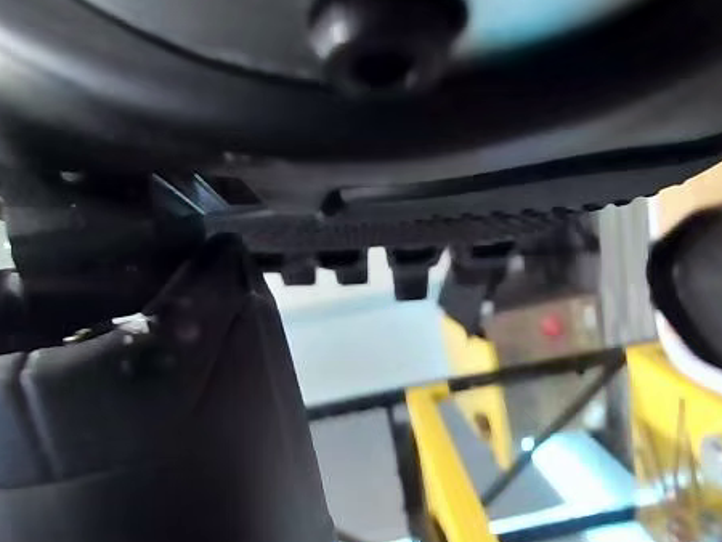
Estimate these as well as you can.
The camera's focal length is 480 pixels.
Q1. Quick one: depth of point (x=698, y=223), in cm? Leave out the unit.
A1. 34.8

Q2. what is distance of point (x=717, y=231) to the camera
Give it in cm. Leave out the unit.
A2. 33.3

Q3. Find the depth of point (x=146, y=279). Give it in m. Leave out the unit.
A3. 0.065

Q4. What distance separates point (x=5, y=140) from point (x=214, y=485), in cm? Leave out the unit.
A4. 4.9

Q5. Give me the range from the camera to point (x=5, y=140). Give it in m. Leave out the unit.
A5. 0.055

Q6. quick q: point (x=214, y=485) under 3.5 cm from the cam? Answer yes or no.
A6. no

